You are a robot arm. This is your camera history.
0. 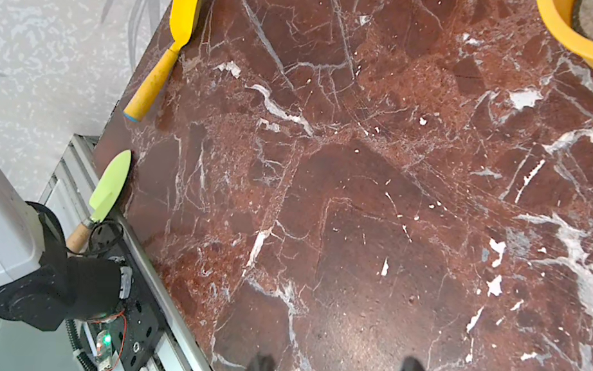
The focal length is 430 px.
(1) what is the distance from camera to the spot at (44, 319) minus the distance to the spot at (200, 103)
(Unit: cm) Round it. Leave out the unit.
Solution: -7
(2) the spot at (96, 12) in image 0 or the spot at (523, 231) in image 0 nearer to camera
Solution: spot at (523, 231) in image 0
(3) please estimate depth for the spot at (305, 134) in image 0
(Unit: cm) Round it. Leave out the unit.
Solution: 42
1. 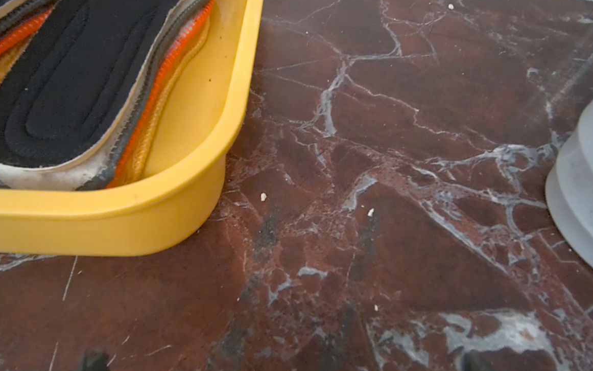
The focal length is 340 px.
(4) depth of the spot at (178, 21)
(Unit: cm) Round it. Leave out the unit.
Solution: 21
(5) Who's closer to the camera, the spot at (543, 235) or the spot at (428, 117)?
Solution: spot at (543, 235)
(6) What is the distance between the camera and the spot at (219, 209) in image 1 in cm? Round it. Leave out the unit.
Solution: 18
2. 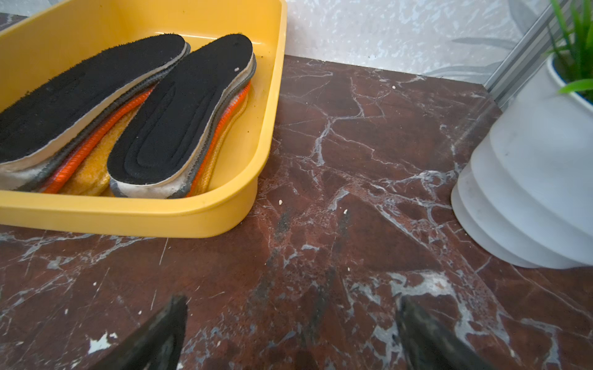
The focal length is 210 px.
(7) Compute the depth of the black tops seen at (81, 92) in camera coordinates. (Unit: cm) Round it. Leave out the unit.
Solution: 20
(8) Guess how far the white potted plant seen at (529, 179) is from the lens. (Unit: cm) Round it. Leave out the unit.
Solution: 13
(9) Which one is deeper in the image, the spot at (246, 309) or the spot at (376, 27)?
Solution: spot at (376, 27)
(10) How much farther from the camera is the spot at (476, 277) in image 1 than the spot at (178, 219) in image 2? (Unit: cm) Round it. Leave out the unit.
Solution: 6
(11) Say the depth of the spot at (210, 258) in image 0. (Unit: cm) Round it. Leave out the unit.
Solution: 48
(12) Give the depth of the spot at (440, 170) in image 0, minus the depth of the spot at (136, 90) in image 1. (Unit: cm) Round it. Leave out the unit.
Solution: 15
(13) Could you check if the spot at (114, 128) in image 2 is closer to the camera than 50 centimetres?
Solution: Yes
